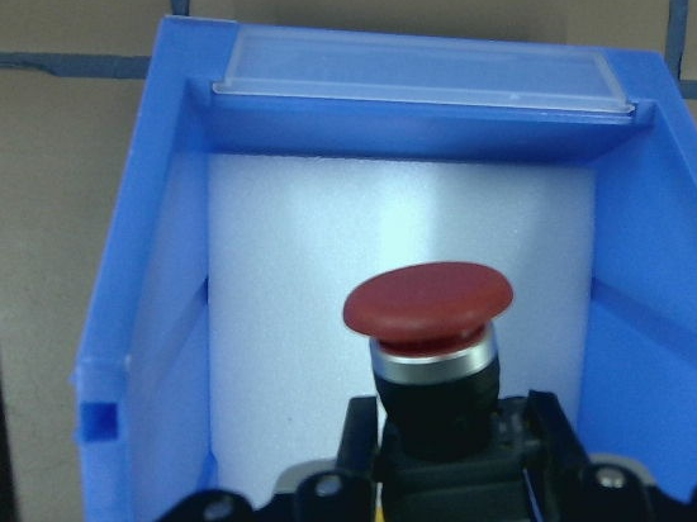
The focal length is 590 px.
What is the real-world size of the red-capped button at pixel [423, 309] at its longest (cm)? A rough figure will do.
4
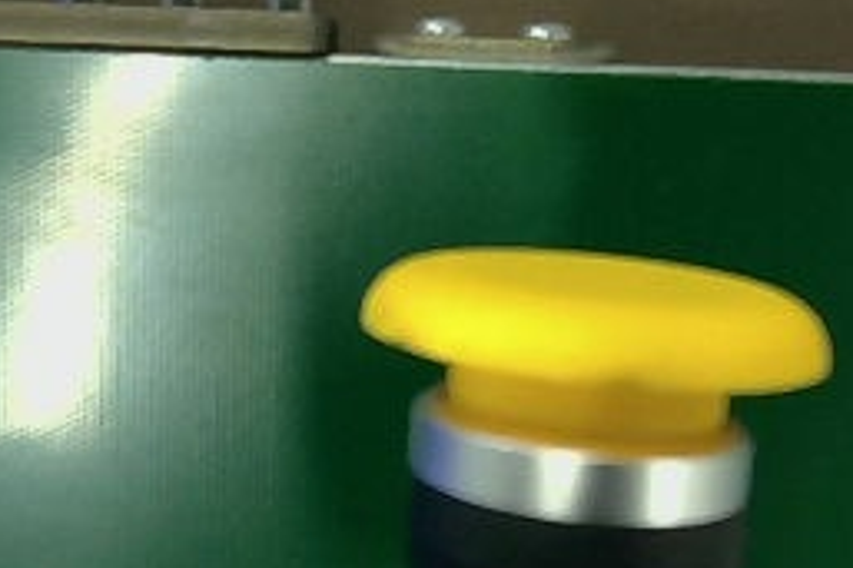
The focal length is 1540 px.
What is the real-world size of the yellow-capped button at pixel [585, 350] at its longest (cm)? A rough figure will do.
4
